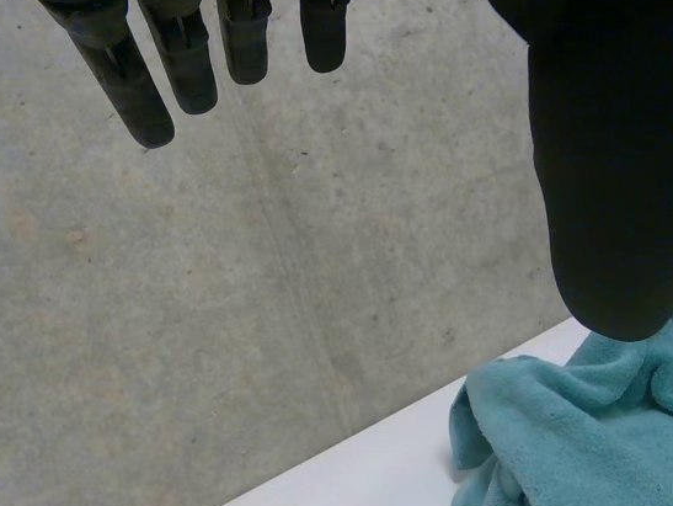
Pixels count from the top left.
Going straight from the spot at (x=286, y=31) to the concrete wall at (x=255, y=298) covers 15.5 inches.
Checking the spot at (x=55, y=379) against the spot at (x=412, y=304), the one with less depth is the spot at (x=55, y=379).
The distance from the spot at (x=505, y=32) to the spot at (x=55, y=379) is 34.9 inches.
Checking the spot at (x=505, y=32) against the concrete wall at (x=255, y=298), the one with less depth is the concrete wall at (x=255, y=298).
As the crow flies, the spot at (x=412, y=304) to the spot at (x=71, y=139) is 21.1 inches.
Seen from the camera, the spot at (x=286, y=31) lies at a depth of 27.9 inches.
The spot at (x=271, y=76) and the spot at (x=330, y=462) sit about 22.0 inches from each other.
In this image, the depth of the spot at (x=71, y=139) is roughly 23.9 inches.
